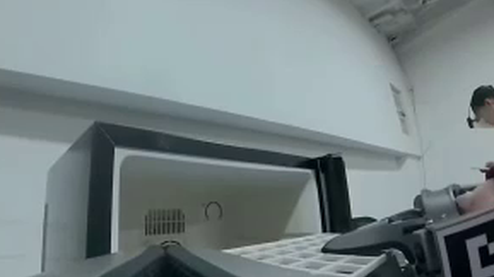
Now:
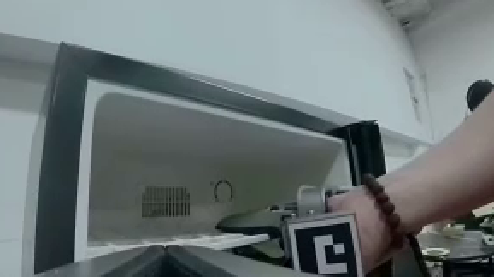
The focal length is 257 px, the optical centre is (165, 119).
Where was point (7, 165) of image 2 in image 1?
[22, 189]
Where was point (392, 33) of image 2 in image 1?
[379, 49]
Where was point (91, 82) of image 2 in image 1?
[123, 151]
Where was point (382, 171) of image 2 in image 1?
[346, 199]
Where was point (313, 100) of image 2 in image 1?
[301, 121]
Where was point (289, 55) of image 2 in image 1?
[278, 81]
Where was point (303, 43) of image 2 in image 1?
[291, 68]
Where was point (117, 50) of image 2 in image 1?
[120, 84]
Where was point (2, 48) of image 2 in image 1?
[16, 83]
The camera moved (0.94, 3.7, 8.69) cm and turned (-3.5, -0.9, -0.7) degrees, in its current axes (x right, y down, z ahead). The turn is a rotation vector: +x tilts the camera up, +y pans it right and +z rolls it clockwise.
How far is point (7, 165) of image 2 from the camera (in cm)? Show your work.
Match in image 1: (22, 189)
Lens distortion: too large to triangulate
Depth ≈ 62.7 cm
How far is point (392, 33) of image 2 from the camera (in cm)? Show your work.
Match in image 1: (379, 49)
Lens distortion: too large to triangulate
Depth ≈ 211.1 cm
